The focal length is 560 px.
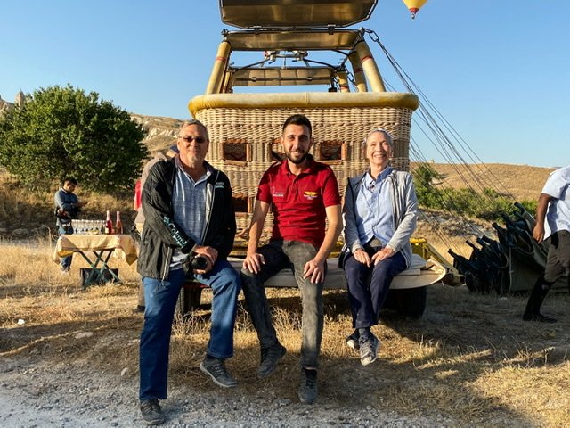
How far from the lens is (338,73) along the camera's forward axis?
21.6 ft

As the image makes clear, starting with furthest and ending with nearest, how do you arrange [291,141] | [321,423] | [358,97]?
[358,97] → [291,141] → [321,423]

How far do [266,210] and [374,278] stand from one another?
871 mm

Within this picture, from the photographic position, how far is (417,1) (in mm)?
6387

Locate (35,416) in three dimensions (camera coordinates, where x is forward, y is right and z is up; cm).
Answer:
(309, -139, -113)

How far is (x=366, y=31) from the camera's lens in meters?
5.56

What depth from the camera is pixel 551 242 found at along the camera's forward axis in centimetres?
507

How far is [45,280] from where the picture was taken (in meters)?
8.26

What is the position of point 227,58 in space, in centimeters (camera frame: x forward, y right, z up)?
(564, -58, 158)

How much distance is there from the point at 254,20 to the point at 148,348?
370cm

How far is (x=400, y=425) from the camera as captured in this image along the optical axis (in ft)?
9.45

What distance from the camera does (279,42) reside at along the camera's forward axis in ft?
19.4

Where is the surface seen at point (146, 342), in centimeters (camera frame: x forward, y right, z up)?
(316, -79, -73)

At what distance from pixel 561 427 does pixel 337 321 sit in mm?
2358

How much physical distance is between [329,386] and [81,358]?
1901mm

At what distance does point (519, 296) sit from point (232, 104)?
14.0ft

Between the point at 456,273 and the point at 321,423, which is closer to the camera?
the point at 321,423

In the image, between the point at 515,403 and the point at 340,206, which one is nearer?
the point at 515,403

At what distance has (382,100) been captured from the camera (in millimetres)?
4539

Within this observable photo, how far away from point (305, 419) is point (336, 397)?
36 cm

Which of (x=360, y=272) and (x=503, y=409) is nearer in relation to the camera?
(x=503, y=409)

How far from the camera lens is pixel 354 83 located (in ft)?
20.0

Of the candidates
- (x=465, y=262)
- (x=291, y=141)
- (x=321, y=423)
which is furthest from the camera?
(x=465, y=262)
